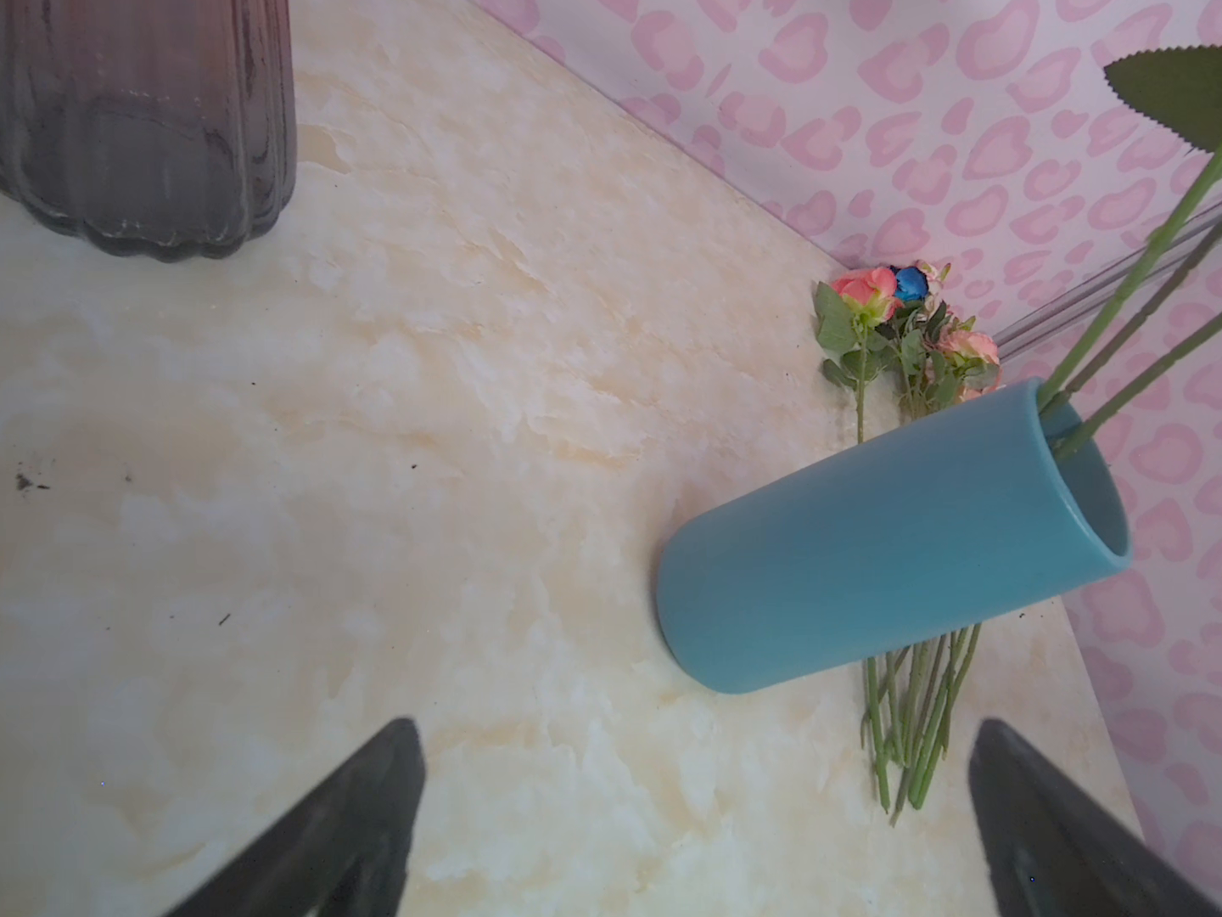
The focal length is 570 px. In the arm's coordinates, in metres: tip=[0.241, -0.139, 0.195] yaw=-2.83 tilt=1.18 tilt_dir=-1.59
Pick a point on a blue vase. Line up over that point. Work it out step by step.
Blue vase: at (935, 527)
Where the gripper would land: (373, 810)
Error right in the picture ≈ 0.130 m
Error up in the picture ≈ 0.080 m
Picture right, in the arm's axes = (cos(yaw), sin(yaw)) = (cos(-2.83), sin(-2.83)) = (-0.952, -0.307)
Picture up, in the arm's axes = (-sin(yaw), cos(yaw)) = (0.307, -0.952)
Move = error right · picture right + error up · picture up = 0.130 · (-0.952, -0.307) + 0.080 · (0.307, -0.952) = (-0.099, -0.116) m
Target = tip + move = (0.241, -0.139) + (-0.099, -0.116) = (0.142, -0.255) m
Length of the move = √((-0.099)² + (-0.116)²) = 0.153 m
Already lined up (within 0.02 m)? 0.153 ≥ 0.02, so no
